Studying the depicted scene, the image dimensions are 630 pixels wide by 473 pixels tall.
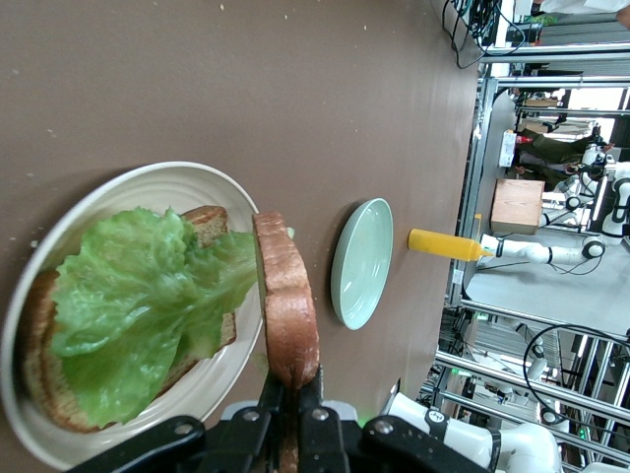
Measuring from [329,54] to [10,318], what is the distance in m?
0.375

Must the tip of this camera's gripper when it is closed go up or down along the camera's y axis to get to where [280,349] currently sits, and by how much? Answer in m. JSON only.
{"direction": "up", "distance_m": 0.024}

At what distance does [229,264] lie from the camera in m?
0.253

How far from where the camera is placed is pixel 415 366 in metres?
1.274

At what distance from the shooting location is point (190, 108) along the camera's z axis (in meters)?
0.265

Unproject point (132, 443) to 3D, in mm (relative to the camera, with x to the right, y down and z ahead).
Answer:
(-50, 55, 102)

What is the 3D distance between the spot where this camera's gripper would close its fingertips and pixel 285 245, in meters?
0.060

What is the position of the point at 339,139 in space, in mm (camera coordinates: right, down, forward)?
(26, -126, 476)

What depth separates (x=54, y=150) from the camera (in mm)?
194

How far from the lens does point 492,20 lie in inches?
46.97

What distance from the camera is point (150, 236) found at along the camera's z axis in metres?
0.217

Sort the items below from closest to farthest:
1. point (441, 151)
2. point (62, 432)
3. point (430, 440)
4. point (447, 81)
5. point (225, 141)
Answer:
point (430, 440) < point (62, 432) < point (225, 141) < point (447, 81) < point (441, 151)

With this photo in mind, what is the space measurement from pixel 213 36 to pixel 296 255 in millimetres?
199

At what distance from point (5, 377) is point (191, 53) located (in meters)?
0.215

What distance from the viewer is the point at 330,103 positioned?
1.441 ft

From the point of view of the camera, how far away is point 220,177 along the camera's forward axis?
0.273 m

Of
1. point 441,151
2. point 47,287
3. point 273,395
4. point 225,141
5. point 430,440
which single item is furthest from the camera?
point 441,151

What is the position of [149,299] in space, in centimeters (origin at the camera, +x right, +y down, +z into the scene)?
(-9.4, 3.2, 21.0)

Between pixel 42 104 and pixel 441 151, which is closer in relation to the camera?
pixel 42 104

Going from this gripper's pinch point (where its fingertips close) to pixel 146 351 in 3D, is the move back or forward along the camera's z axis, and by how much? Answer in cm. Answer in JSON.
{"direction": "forward", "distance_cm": 4.6}

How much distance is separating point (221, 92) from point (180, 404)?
24.1 centimetres

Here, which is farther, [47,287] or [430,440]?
[47,287]

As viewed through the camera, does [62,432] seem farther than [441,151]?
No

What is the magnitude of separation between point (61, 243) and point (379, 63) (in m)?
0.488

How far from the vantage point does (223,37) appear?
0.919ft

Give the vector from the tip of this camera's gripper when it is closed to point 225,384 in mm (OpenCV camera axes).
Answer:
(-67, 59, 155)

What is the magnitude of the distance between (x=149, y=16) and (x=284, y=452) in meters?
0.245
